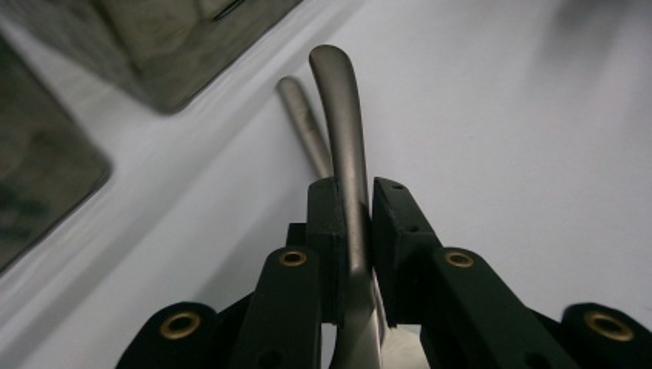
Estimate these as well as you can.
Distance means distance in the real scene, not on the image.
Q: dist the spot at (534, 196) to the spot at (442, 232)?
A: Around 0.055 meters
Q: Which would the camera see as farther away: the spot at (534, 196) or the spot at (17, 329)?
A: The spot at (534, 196)
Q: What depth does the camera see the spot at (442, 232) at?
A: Around 0.151 meters
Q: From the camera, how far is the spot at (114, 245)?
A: Around 0.136 meters
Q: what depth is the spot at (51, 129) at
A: Around 0.115 meters
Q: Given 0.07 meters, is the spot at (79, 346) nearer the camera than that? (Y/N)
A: N
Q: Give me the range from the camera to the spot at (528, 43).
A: Around 0.213 meters
